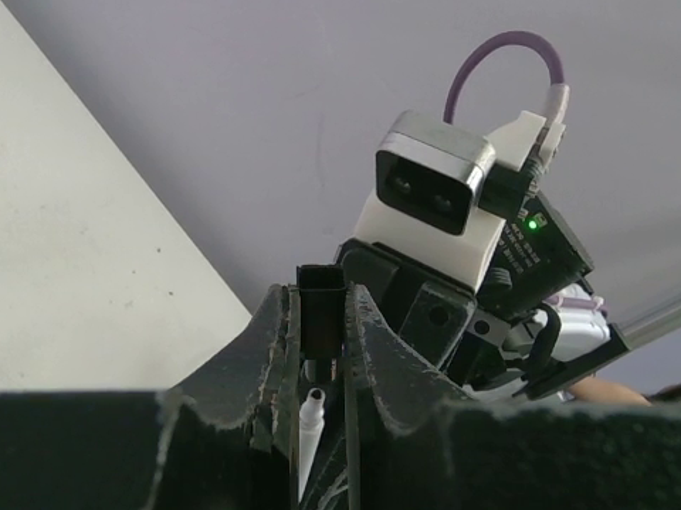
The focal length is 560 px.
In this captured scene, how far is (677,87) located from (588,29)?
0.411 feet

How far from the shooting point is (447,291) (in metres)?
0.224

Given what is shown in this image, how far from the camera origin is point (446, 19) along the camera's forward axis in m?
0.664

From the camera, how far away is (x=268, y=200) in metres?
0.776

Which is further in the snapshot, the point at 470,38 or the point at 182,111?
the point at 182,111

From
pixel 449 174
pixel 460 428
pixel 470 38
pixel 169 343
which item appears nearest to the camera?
pixel 460 428

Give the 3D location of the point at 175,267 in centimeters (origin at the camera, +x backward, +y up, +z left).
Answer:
(-71.2, -1.5, 21.3)

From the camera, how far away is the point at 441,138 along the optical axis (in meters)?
0.210

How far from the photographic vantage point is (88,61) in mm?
740

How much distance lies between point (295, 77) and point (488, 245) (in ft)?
1.797

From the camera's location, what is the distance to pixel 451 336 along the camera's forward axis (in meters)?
0.217

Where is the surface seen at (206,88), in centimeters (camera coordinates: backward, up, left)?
(-73.4, 22.5, 18.0)

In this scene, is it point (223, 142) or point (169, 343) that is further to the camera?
point (223, 142)

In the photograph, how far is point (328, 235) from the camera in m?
0.781

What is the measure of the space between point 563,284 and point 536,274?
1.6 cm

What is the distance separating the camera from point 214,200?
0.786 meters

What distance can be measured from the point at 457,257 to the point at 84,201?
521 mm

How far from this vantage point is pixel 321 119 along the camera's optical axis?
2.390 feet

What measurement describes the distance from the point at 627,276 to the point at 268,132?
51.1cm

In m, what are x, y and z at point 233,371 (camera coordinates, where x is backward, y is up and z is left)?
(-0.087, -0.018, 0.017)

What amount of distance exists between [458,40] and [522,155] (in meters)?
0.512

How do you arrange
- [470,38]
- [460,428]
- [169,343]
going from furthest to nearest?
[470,38], [169,343], [460,428]

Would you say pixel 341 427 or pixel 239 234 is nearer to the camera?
pixel 341 427
